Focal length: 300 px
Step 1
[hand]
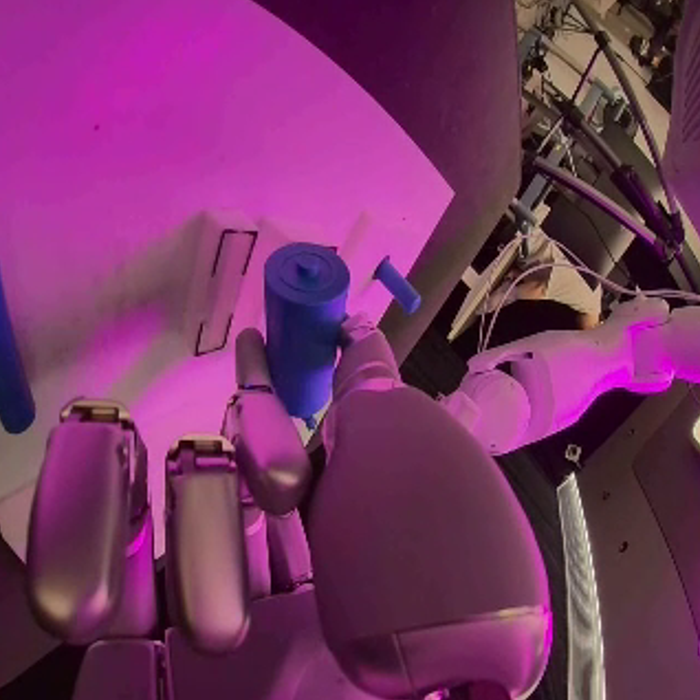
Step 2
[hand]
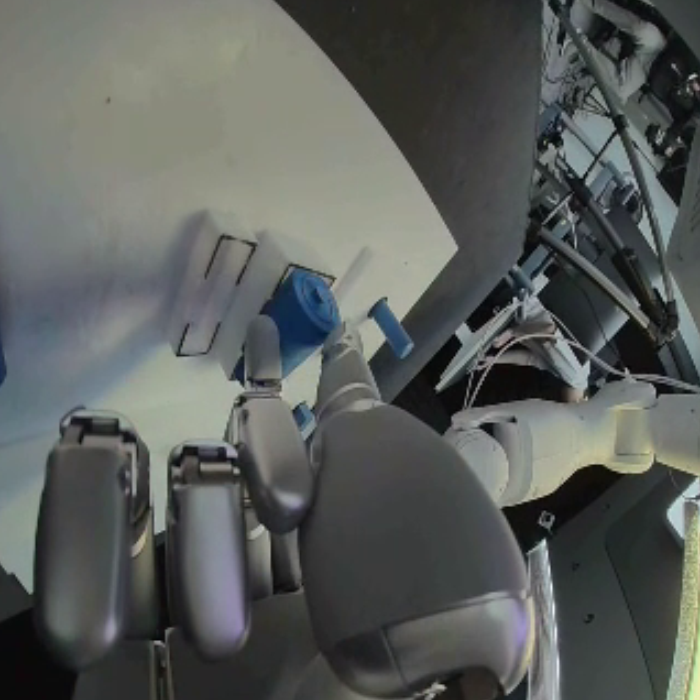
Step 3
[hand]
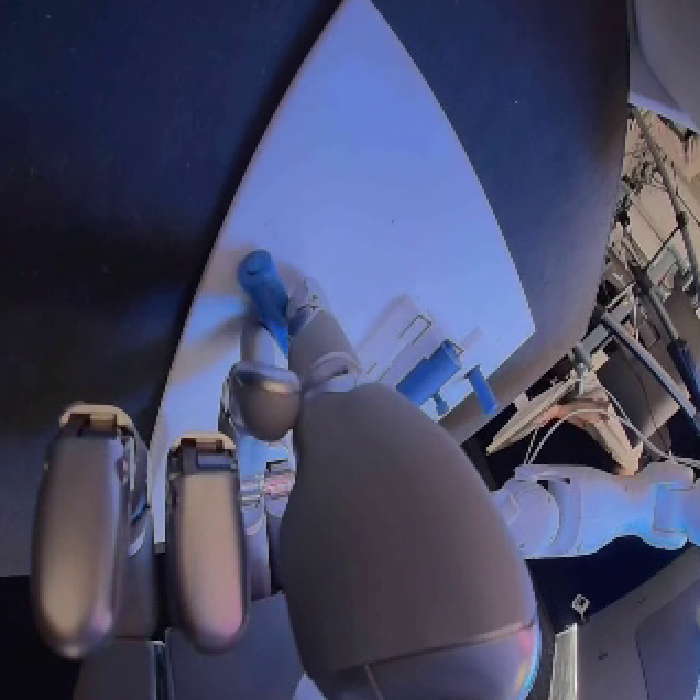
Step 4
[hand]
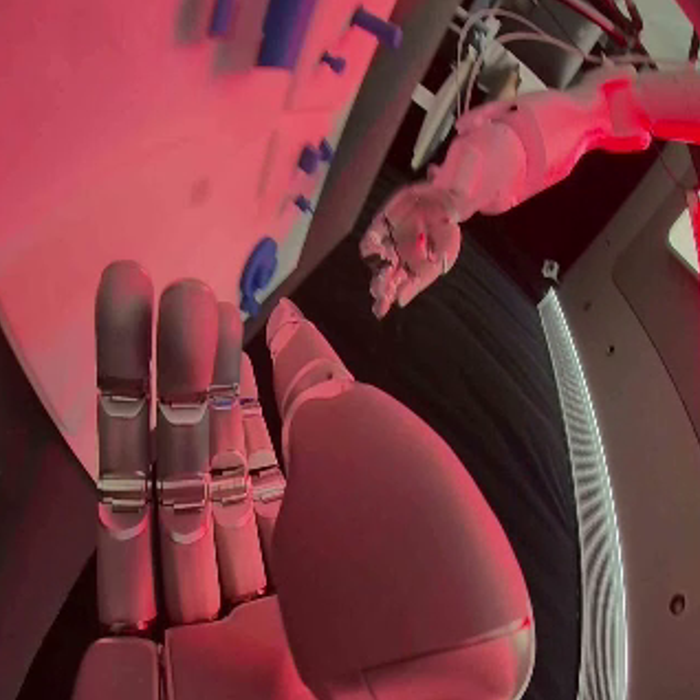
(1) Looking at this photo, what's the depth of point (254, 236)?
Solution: 29.5 centimetres.
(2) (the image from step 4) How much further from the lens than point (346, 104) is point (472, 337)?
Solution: 133.9 centimetres.
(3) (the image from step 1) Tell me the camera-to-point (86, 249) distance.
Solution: 7.2 centimetres.
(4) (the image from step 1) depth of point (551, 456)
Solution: 262.5 centimetres.
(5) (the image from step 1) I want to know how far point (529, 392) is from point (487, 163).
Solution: 23.8 centimetres.
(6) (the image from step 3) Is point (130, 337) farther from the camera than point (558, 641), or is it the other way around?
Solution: Point (558, 641).
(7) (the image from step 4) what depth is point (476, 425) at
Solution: 127.6 centimetres.
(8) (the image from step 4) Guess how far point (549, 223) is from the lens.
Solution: 261.3 centimetres.
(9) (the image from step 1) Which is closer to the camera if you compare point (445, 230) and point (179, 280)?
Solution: Point (179, 280).
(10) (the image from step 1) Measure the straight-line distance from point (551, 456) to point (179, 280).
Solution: 343.0 centimetres.
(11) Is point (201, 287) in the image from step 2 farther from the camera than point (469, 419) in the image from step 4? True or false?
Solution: False.
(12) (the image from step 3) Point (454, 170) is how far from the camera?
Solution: 12.9 centimetres.
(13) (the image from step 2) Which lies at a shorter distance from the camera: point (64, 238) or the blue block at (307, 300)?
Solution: Point (64, 238).
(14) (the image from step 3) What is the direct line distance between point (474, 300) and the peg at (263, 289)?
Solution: 16.7 centimetres.
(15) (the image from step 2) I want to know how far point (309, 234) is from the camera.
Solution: 15.2 centimetres.
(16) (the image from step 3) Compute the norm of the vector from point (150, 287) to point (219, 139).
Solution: 5.2 centimetres.
